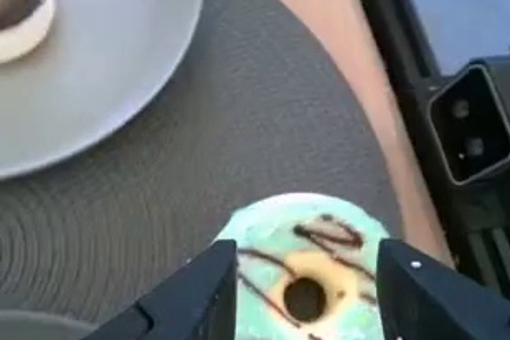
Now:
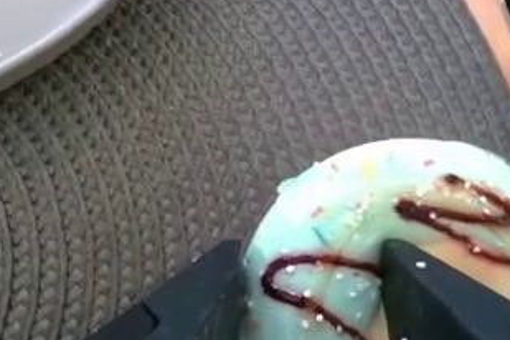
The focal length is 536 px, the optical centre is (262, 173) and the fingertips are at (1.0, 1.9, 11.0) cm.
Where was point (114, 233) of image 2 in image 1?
[136, 237]
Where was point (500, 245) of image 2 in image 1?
[349, 255]
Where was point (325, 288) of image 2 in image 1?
[248, 267]
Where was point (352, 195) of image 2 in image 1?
[269, 222]
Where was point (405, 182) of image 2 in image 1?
[299, 217]
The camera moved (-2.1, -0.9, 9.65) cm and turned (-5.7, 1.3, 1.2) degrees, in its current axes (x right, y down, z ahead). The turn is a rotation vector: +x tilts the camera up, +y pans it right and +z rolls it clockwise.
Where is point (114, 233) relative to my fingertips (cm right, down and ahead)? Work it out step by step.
Match in image 1: (136, 237)
Lens distortion: small
Without the rotation = (136, 237) rotated by (5.7, -1.3, -1.2) degrees = (125, 186)
Disparity in y = 186 - 233 = -47 px
Pixels from centre = 186 - 173 = 13 px
Depth = (focal length * move down - pixels from centre * move ahead) / disparity = (536 * (-0.9) - 13 * 9.65) / (-47) = (-482.4 - 125.45) / (-47) = -607.85 / (-47) = 12.9 cm
Right of the camera = (x - centre x) * depth / focal length = (114 - 262) * 12.9 / 536 = -3.6 cm
Down from the camera = (y - centre y) * depth / focal length = (233 - 173) * 12.9 / 536 = 1.4 cm
From the fingertips = (right, down, depth) - fingertips = (-3.6, 1.4, 12.9) - (1.0, 1.9, 11.0) = (-4.6, -0.5, 1.9) cm
Between the fingers? no
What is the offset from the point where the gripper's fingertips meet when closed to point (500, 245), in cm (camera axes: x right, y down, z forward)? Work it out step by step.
Match in image 1: (349, 255)
Lens distortion: small
Without the rotation = (349, 255) rotated by (5.7, -1.3, -1.2) degrees = (337, 199)
Disparity in x = 337 - 500 = -163 px
Pixels from centre = 337 - 262 = 75 px
Depth = (focal length * move right - pixels from centre * move ahead) / disparity = (536 * (-2.1) - 75 * 9.65) / (-163) = (-1125.6 - 723.75) / (-163) = -1849.35 / (-163) = 11.3 cm
Right of the camera = (x - centre x) * depth / focal length = (500 - 262) * 11.3 / 536 = 5.0 cm
Down from the camera = (y - centre y) * depth / focal length = (245 - 173) * 11.3 / 536 = 1.5 cm
From the fingertips = (right, down, depth) - fingertips = (5.0, 1.5, 11.3) - (1.0, 1.9, 11.0) = (4.0, -0.4, 0.3) cm
Between the fingers? maybe
